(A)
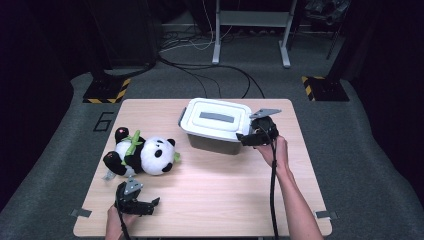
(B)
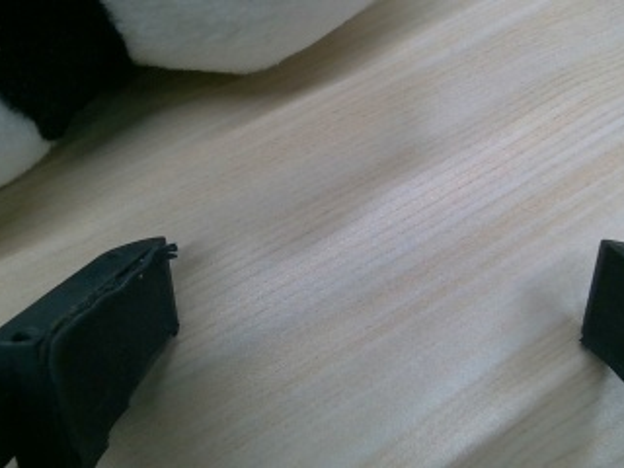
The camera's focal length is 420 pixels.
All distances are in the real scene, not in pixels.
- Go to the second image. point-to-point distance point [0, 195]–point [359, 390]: 110 millimeters.
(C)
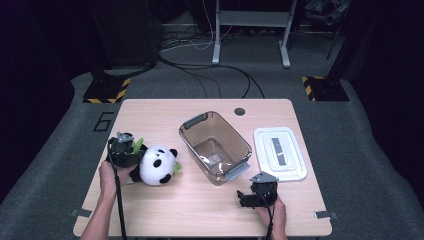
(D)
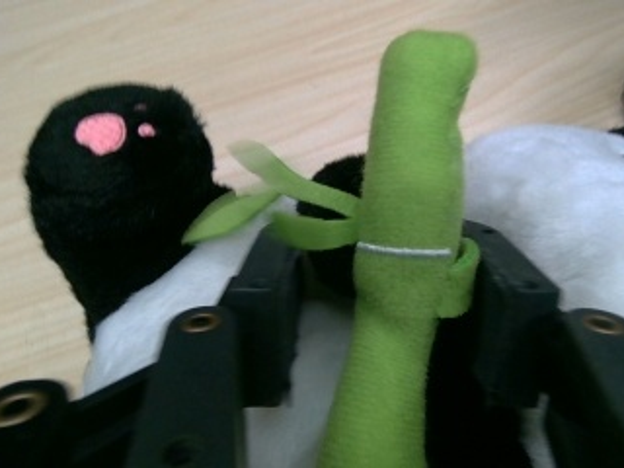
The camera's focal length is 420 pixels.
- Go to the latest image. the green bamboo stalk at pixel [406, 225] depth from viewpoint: 75 millimeters.
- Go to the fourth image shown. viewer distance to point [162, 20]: 288 millimeters.
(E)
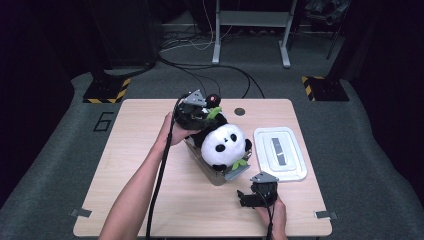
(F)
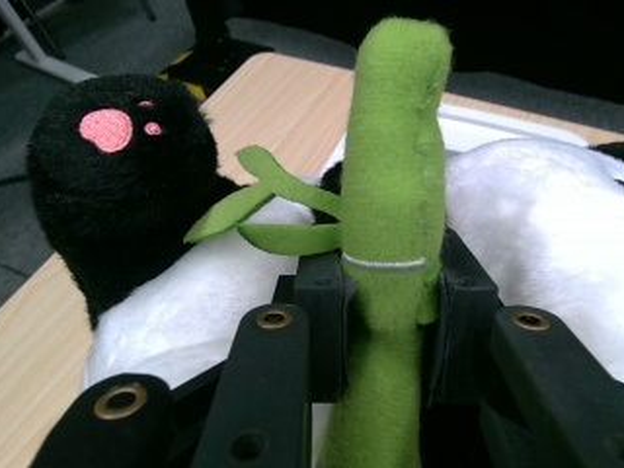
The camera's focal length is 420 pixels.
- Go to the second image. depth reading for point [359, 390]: 95 millimeters.
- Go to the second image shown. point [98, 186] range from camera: 120 millimeters.
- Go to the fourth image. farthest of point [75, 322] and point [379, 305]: Point [75, 322].
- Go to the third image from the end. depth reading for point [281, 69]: 258 millimeters.
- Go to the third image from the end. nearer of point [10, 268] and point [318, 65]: Point [10, 268].
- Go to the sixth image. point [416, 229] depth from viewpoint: 78 millimeters.
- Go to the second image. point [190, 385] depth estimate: 98 millimeters.
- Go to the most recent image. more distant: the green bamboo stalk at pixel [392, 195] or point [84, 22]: Point [84, 22].
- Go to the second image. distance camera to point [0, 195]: 121 millimeters.
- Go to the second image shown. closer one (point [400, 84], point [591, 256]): Point [591, 256].
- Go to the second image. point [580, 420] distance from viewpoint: 90 millimeters.
